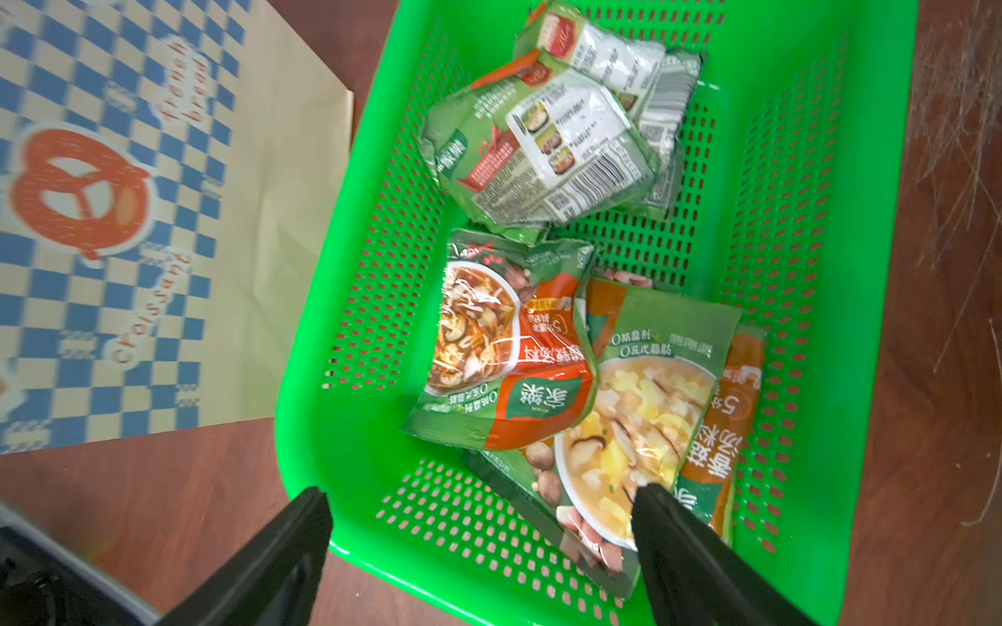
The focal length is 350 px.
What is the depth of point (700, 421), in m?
0.182
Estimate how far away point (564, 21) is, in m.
0.246
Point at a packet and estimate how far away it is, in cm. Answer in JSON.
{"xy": [509, 389], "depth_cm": 22.3}
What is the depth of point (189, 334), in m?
0.205
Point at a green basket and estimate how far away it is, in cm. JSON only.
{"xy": [774, 240], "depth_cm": 19.4}
